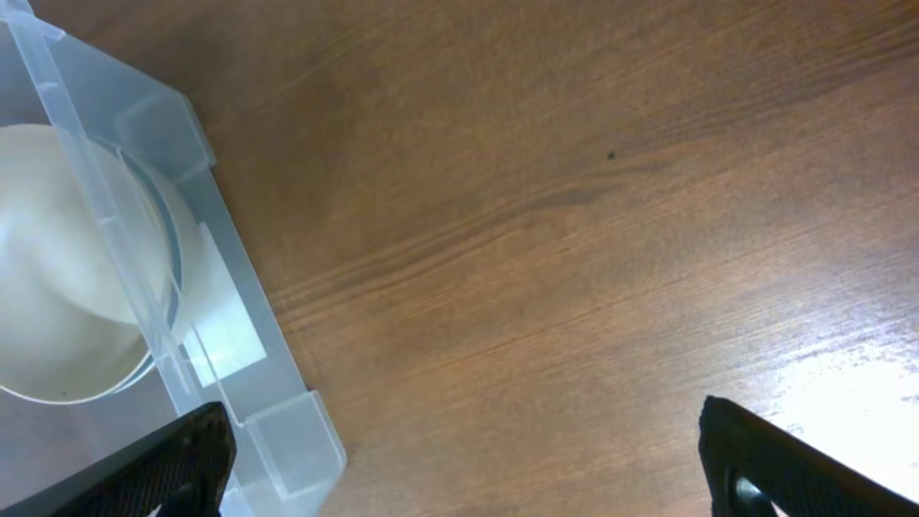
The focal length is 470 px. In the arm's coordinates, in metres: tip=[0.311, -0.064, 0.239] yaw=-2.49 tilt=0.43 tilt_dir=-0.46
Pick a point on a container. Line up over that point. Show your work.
Container: at (221, 359)
Where the gripper would land: (526, 291)
Gap right in the picture: about -0.252 m
Gap up in the picture: about -0.065 m
Picture right, in the arm's axes = (cos(yaw), sin(yaw)) = (cos(-2.49), sin(-2.49)) = (-0.795, -0.606)
Picture up, in the arm's axes = (-sin(yaw), cos(yaw)) = (0.606, -0.795)
Move = gap right * picture right + gap up * picture up = -0.252 * (-0.795, -0.606) + (-0.065) * (0.606, -0.795) = (0.161, 0.204) m
Target = tip + move = (0.311, -0.064) + (0.161, 0.204) = (0.472, 0.140) m
Distance to move = sqrt(0.161^2 + 0.204^2) = 0.260 m
Lined up before the move (within 0.02 m)? 0.260 >= 0.02, so no
